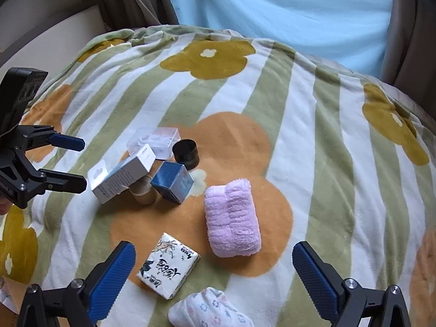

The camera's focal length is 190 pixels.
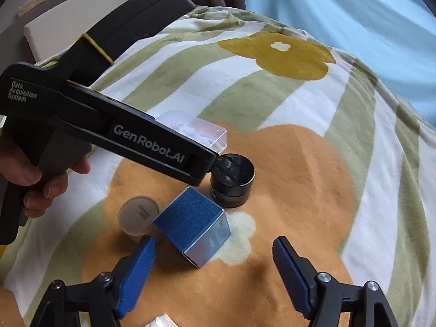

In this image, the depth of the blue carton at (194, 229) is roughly 10.9 cm.
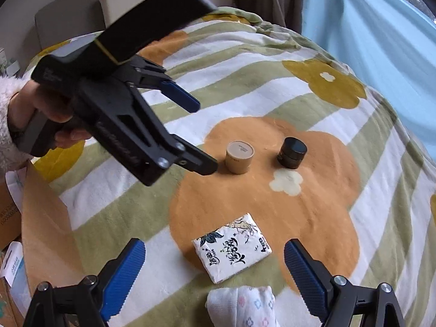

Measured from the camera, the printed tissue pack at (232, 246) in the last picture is 16.5 cm away.
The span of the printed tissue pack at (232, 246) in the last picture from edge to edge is 6.2 cm.
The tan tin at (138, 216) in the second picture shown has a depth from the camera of 12.7 cm.
